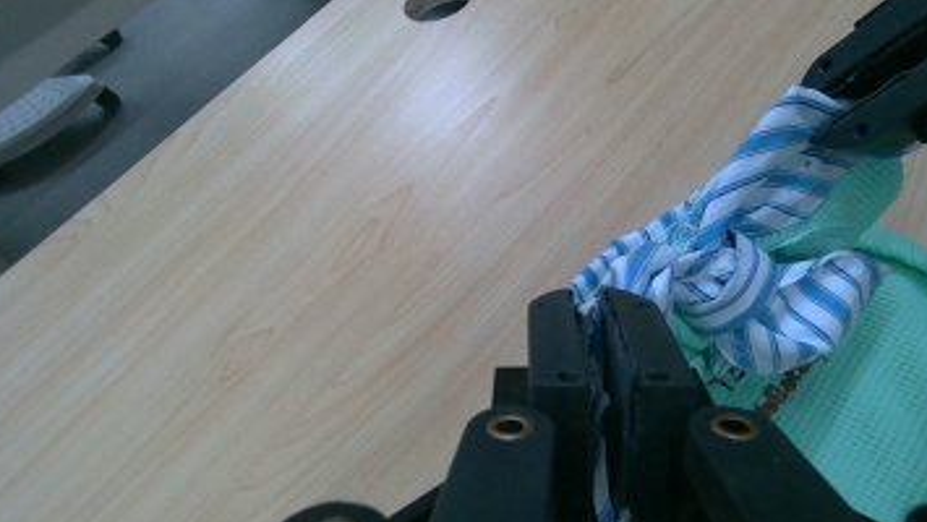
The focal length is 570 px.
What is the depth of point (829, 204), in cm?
14.4
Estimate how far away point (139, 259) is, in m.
0.309
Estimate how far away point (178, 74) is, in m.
1.389
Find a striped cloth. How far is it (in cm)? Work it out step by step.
Position in the image: (774, 311)
Edges: (697, 191), (831, 347)
Apparent size = sqrt((831 - 697)**2 + (347 - 191)**2) = 206 px
True size ~ 5.0 cm
Distance from the camera = focal length * true size / apparent size = 570 * 5.0 / 206 = 13.8 cm
